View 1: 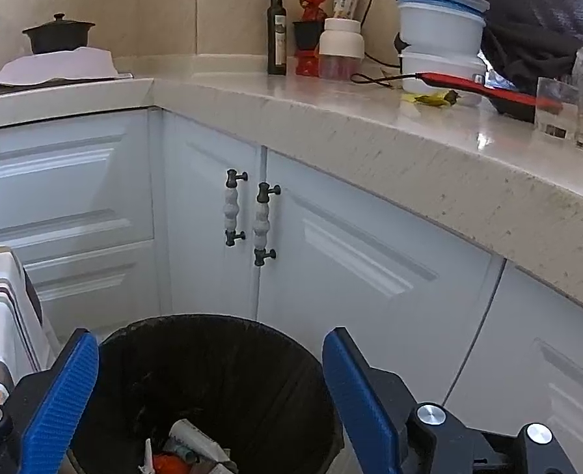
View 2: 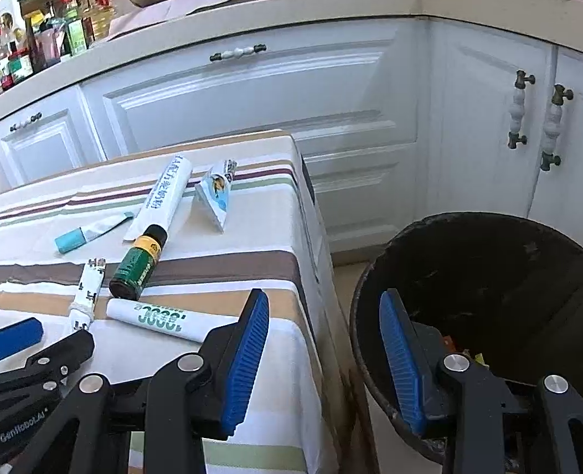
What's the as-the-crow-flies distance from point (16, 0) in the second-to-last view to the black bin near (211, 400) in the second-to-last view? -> 128.3 centimetres
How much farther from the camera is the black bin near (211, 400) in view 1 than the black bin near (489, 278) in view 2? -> 13.1 centimetres
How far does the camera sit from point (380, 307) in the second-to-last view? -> 40.9 centimetres
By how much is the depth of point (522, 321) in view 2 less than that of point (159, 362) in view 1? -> 12.2 centimetres
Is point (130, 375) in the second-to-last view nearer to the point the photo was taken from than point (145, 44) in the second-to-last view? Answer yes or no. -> yes
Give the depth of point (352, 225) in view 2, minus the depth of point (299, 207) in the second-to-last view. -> 45.8 centimetres
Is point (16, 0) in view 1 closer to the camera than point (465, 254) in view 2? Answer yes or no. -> no
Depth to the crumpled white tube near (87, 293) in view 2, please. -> 22.3 centimetres
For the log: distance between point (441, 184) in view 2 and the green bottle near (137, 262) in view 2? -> 72.6 centimetres
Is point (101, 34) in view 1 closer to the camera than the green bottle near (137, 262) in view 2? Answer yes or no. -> no
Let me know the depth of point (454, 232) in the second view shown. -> 34.8 centimetres
